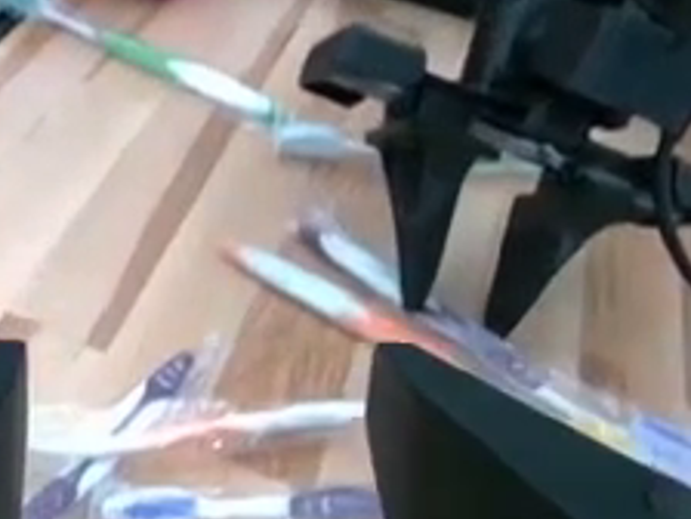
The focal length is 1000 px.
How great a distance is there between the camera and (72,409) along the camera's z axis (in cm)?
35.5

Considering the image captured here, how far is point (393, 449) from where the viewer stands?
0.10 m

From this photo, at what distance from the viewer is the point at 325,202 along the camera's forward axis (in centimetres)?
49.1

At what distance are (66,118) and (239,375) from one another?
0.18m

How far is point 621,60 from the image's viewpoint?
15.44 inches

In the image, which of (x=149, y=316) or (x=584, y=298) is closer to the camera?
(x=149, y=316)

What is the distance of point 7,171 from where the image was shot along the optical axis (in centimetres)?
44.4

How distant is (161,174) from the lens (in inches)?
18.63

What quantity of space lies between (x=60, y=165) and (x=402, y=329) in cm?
17.2

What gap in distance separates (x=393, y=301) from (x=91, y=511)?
0.17m

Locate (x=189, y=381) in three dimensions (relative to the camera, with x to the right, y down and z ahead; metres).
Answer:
(-0.060, 0.047, 0.383)

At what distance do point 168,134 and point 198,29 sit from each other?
11.2 centimetres

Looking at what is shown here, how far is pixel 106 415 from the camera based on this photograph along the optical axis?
35.7 cm

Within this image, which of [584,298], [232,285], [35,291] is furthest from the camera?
[584,298]

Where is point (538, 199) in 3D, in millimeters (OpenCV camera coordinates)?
(80, -27, 467)

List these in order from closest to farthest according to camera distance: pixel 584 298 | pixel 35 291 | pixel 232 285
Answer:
pixel 35 291 → pixel 232 285 → pixel 584 298

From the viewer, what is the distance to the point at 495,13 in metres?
0.44

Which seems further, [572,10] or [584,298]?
[584,298]

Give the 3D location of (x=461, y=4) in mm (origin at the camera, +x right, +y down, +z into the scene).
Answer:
(70, -164, 673)

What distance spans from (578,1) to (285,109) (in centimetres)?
18.2

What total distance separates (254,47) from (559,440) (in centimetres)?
52.0

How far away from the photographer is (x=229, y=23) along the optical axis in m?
0.60
